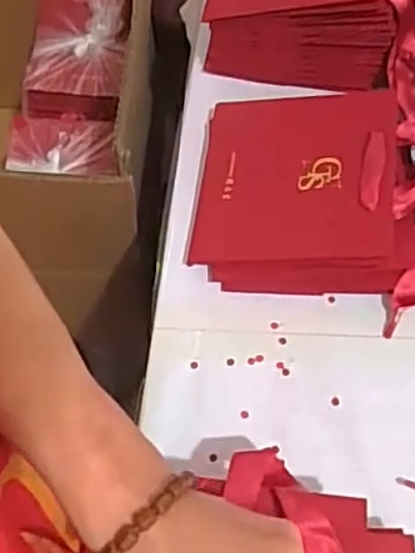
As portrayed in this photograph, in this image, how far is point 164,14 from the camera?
2.389 ft

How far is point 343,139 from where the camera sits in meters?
0.50

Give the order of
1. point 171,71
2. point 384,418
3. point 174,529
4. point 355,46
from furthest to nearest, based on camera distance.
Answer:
point 171,71 > point 355,46 > point 384,418 > point 174,529

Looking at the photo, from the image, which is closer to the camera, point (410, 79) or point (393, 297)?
point (393, 297)

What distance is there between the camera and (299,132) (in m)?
0.52

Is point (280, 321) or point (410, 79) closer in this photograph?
point (280, 321)

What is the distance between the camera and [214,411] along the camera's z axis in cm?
45.6

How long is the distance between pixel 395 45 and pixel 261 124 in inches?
4.66

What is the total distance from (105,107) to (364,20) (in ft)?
1.27

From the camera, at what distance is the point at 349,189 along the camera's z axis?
0.48m

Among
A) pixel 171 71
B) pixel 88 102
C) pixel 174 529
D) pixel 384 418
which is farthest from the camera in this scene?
pixel 88 102

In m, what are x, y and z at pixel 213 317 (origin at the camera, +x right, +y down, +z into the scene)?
(0.004, 0.028, 0.486)

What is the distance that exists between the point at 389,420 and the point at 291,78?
11.39 inches

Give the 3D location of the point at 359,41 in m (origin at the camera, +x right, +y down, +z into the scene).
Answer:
(0.117, -0.182, 0.537)

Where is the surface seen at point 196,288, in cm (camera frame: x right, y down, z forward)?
(-0.7, 0.8, 49.7)

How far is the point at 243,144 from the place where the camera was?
52.9cm

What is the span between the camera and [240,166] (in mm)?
518

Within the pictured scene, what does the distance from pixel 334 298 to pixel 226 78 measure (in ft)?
0.72

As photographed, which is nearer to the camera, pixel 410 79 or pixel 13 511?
pixel 13 511

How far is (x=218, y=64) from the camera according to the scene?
1.907ft

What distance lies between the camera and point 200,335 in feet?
1.57

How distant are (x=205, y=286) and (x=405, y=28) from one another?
24.8cm

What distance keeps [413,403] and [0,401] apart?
0.885 ft
